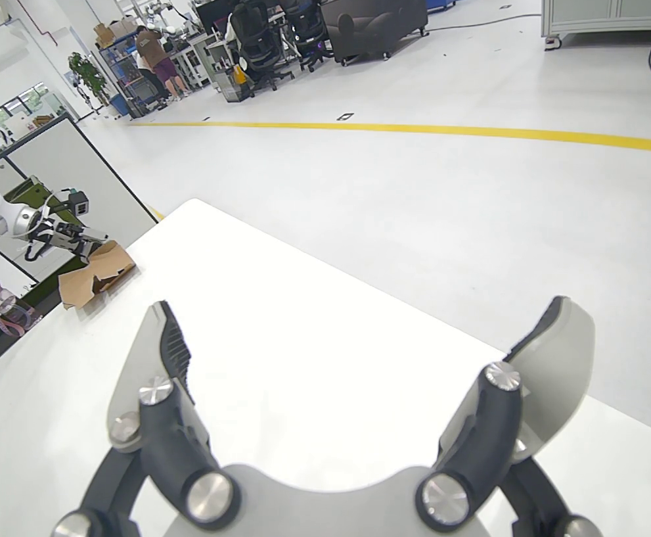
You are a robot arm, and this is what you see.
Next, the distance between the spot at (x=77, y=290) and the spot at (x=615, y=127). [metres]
2.130
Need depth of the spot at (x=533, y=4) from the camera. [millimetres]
2952
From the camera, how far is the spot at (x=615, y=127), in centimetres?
134.4
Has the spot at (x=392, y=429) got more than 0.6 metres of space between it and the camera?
no
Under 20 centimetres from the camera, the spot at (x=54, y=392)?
no
